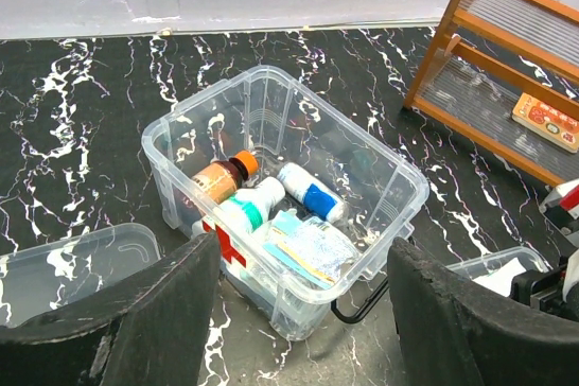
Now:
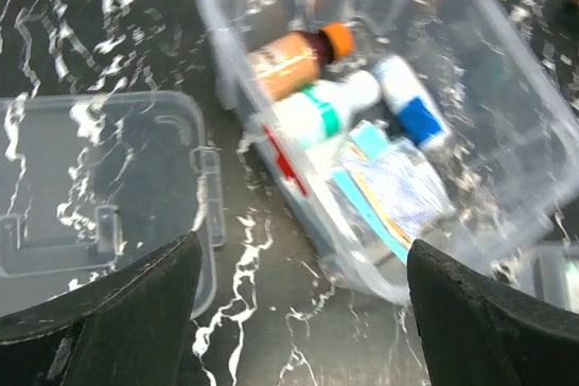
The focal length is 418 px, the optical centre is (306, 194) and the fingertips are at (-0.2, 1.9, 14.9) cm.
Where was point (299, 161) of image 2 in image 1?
[241, 238]
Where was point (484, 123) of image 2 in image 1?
[368, 194]
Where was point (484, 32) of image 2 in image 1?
[349, 137]
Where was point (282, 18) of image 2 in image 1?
[203, 159]
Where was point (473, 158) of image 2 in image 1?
[368, 219]
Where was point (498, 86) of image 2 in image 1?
[371, 168]
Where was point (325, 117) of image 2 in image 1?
[249, 213]
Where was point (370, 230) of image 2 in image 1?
[301, 279]
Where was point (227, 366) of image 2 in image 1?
out of view
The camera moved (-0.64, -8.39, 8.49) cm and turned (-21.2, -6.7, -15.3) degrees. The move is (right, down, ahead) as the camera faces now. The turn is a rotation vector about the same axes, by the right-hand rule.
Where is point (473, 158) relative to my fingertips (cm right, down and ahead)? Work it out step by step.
Same point in image 1: (368, 219)
Lens distortion: small
Corrected for the turn = (368, 219) rotated by (21.2, 6.7, 15.3) degrees = (435, 84)
Parallax in y = 84 - 158 = -74 px
Pixels from centre = 84 - 194 = -110 px
Depth = (focal length * move down - pixels from centre * move ahead) / parallax = (418 * (-8.39) - (-110) * 8.49) / (-74) = (-3507.02 - (-933.9)) / (-74) = -2573.12 / (-74) = 34.8 cm
Right of the camera ≈ 14.1 cm
Down from the camera ≈ -3.1 cm
From the fingertips = (right, down, depth) - fingertips = (14.1, -3.1, 34.8) - (-0.2, 1.9, 14.9) = (14.3, -5.0, 19.9) cm
Between the fingers? no
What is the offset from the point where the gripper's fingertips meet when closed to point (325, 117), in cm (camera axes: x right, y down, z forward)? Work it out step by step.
Same point in image 1: (249, 213)
Lens distortion: small
Corrected for the turn = (249, 213) rotated by (21.2, 6.7, 15.3) degrees = (315, 45)
Parallax in y = 45 - 117 = -72 px
Pixels from centre = 45 - 194 = -149 px
Depth = (focal length * move down - pixels from centre * move ahead) / parallax = (418 * (-8.39) - (-149) * 8.49) / (-72) = (-3507.02 - (-1265.01)) / (-72) = -2242.01 / (-72) = 31.1 cm
Right of the camera = (x - centre x) * depth / focal length = (325 - 306) * 31.1 / 418 = 1.4 cm
Down from the camera = (y - centre y) * depth / focal length = (117 - 194) * 31.1 / 418 = -5.7 cm
From the fingertips = (right, down, depth) - fingertips = (1.4, -5.7, 31.1) - (-0.2, 1.9, 14.9) = (1.6, -7.6, 16.2) cm
Between the fingers? no
